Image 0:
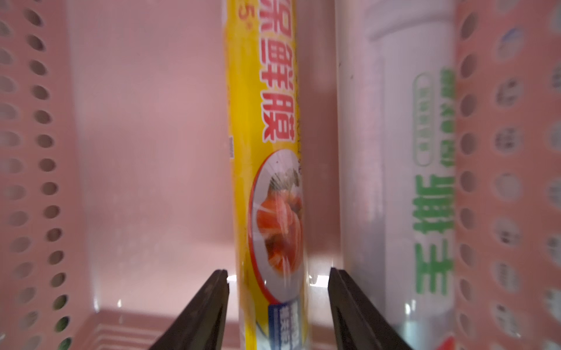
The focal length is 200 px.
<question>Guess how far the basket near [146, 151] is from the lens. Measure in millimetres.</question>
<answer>That's 144 mm.</answer>
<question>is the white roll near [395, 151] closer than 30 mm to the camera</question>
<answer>no</answer>
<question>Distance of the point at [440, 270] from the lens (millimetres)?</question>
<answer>79 mm from the camera.</answer>
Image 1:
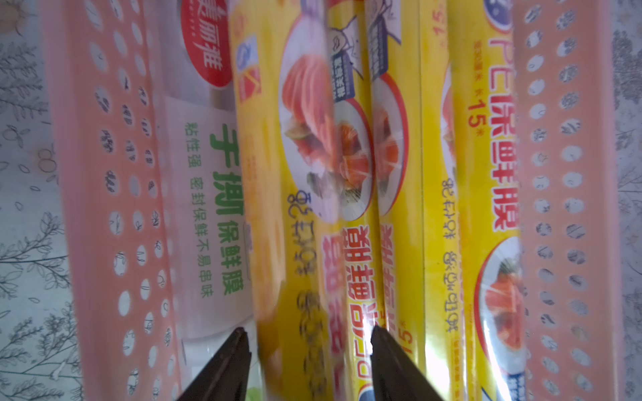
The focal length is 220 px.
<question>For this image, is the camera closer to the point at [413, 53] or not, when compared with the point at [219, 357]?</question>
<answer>no</answer>
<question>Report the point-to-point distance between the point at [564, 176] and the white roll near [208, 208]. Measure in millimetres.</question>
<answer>About 216 mm apart.</answer>
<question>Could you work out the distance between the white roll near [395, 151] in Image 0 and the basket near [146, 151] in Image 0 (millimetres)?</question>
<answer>Close to 157 mm.</answer>
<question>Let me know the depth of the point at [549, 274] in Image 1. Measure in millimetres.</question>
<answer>Close to 150 mm.</answer>
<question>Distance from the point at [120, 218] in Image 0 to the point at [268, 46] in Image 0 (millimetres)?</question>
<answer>About 157 mm.</answer>
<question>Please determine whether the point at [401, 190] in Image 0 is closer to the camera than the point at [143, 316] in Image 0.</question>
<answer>yes</answer>
